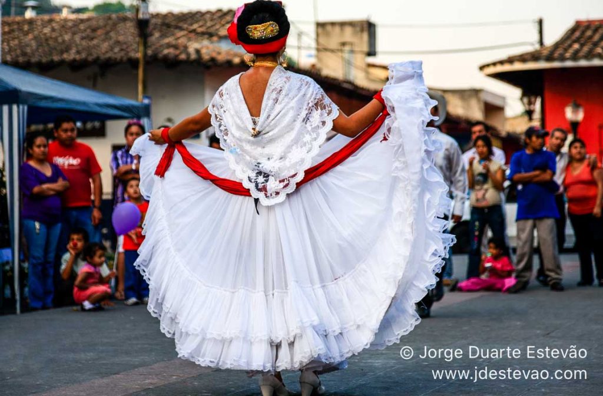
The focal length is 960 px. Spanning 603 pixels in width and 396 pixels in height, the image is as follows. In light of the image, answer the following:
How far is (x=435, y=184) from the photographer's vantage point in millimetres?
5418

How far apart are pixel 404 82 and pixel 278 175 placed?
90cm

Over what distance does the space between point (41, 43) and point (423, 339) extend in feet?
81.8

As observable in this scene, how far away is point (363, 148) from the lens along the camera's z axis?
5.53 m

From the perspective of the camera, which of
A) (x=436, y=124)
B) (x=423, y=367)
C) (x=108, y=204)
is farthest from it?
(x=108, y=204)

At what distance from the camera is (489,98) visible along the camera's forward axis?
59.6m

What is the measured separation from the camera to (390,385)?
18.8 ft

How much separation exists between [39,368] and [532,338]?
373 centimetres

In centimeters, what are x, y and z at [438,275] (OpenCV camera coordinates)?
(133, 75, 934)

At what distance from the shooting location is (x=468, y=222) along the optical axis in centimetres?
1526

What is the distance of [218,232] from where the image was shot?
5449 millimetres

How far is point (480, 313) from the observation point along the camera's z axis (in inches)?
374

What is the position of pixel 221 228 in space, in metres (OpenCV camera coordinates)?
(-0.45, 0.17, 5.45)

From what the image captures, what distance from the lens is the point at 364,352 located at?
284 inches

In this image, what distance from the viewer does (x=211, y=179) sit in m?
5.57

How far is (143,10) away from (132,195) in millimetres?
13852

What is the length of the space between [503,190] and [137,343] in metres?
5.79

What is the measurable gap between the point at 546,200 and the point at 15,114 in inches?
244

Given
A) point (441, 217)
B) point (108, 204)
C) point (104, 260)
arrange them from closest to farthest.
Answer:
point (441, 217)
point (104, 260)
point (108, 204)

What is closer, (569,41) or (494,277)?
(494,277)

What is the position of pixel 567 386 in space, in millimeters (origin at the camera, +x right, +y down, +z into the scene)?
(1517, 1073, 5500)

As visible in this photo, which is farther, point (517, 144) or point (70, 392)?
point (517, 144)
